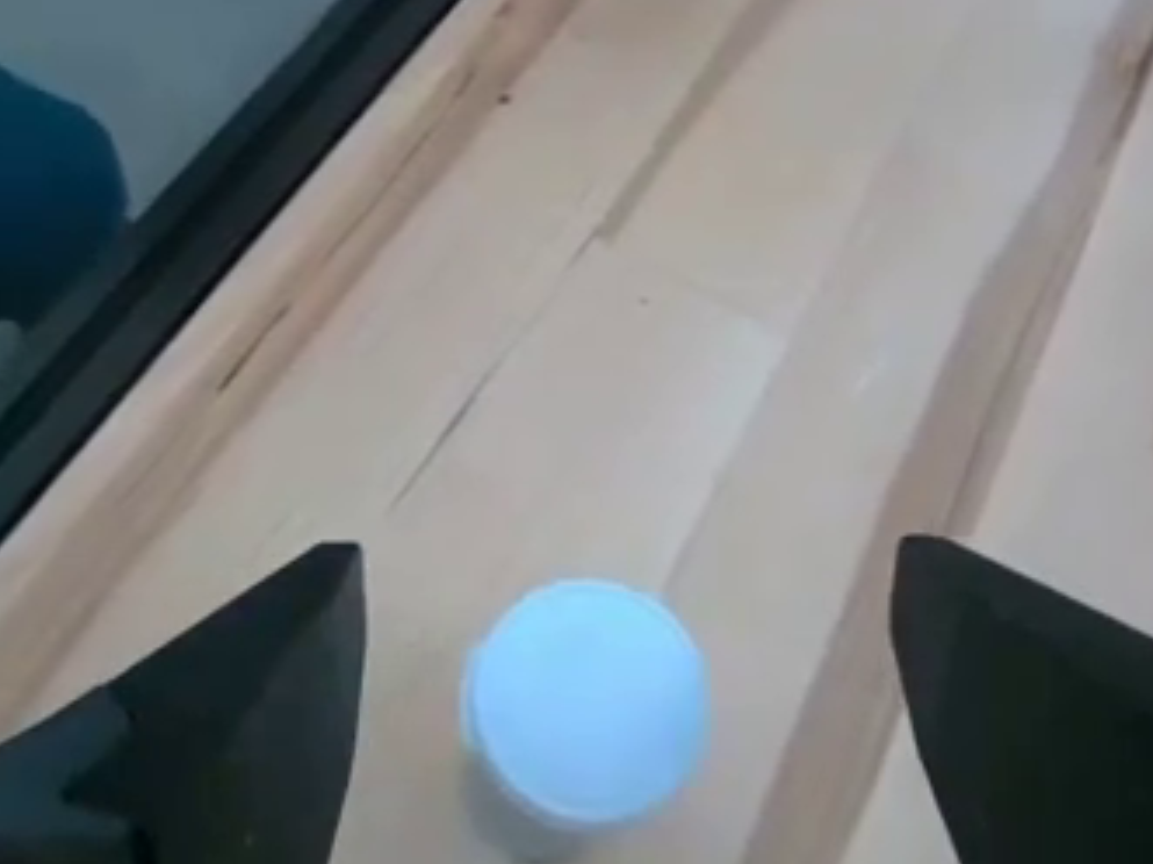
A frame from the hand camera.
- the round white cap at 583,705 width: 0.025 m
- the round white cap at 583,705 distance to camera: 0.119 m
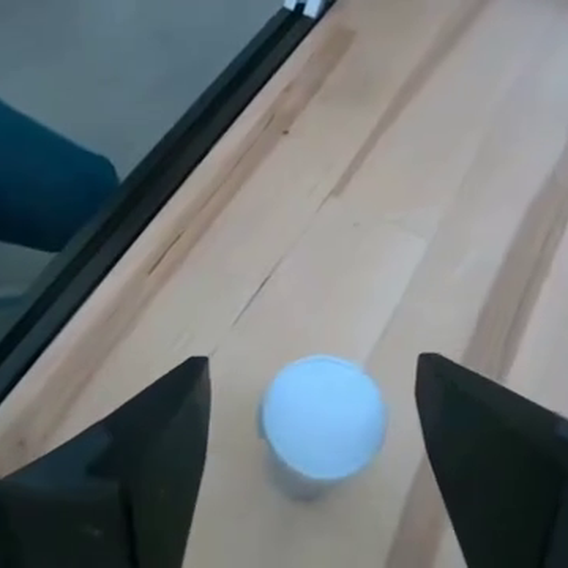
- the round white cap at 324,417 distance to camera: 0.105 m
